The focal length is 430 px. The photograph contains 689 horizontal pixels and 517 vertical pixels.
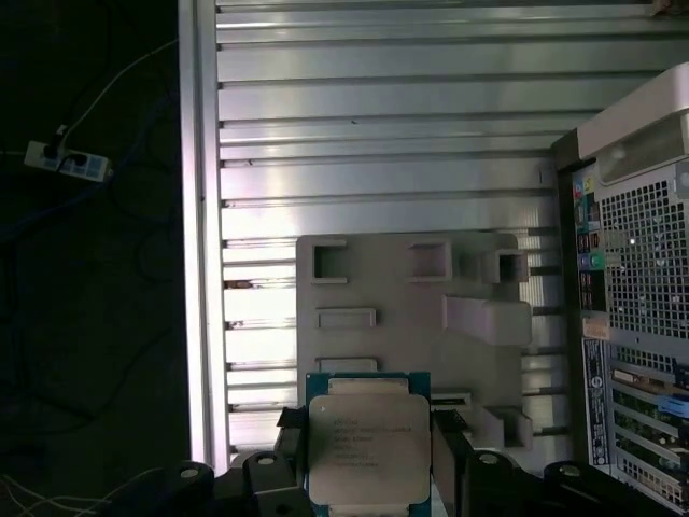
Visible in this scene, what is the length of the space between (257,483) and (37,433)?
145.9 cm

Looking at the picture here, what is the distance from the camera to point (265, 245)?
41.8cm

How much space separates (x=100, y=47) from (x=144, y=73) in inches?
6.01

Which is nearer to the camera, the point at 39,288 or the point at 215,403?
the point at 215,403

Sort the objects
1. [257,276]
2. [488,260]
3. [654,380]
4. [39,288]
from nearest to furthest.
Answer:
[654,380], [488,260], [257,276], [39,288]

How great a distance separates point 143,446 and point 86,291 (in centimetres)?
47.2

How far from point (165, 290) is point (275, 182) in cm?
92.9

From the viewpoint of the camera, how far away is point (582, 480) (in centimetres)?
9.8

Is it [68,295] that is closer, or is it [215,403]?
[215,403]

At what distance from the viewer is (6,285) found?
119.8 centimetres

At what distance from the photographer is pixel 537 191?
0.427 metres

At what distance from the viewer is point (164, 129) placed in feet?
4.075

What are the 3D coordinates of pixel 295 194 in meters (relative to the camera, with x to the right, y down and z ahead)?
(-0.048, -0.068, 0.420)

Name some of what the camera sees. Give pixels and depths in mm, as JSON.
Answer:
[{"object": "cpu", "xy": [368, 446], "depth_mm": 143}]

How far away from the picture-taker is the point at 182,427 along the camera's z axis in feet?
3.953

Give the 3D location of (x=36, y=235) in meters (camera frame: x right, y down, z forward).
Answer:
(-0.884, -0.081, 1.207)

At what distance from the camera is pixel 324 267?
1.351 ft

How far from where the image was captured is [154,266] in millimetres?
1221
